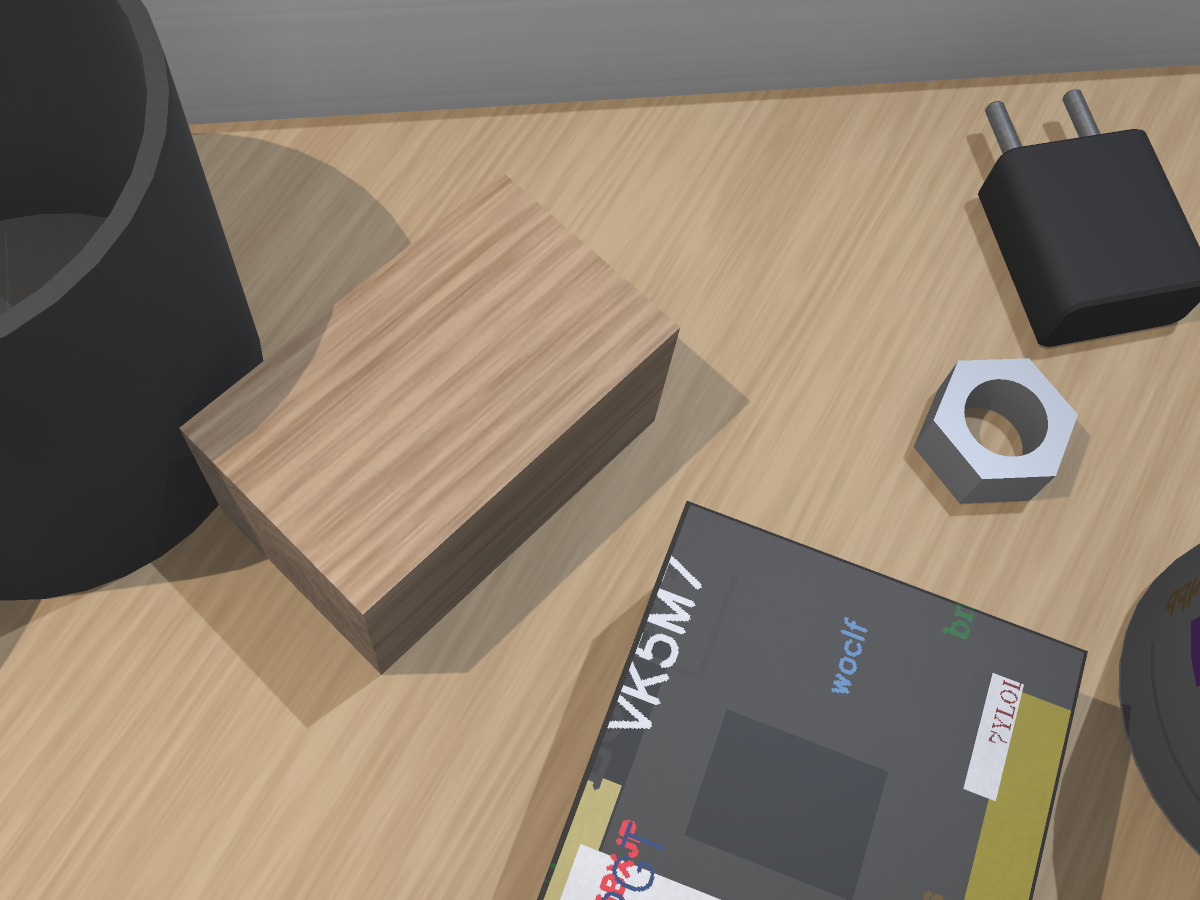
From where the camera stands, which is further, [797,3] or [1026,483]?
[797,3]

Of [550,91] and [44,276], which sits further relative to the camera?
[550,91]

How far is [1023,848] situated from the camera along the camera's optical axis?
19.5 cm

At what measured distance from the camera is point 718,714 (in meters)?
0.200

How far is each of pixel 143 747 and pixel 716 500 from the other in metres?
0.117

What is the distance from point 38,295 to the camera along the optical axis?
17.3 centimetres

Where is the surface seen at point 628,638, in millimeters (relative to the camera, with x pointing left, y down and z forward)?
(-5, 36, 252)

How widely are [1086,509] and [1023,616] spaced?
0.092ft

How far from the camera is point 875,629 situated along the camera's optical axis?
207 mm

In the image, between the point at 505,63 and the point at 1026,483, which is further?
the point at 505,63

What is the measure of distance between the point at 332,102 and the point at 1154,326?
0.607ft

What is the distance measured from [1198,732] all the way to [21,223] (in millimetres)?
244

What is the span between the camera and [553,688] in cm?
24.7

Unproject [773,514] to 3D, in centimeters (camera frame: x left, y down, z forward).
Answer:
(-3.5, 1.3, 26.5)

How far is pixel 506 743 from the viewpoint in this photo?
0.796 feet

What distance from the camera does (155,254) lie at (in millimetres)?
190

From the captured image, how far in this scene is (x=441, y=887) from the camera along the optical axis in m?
0.232
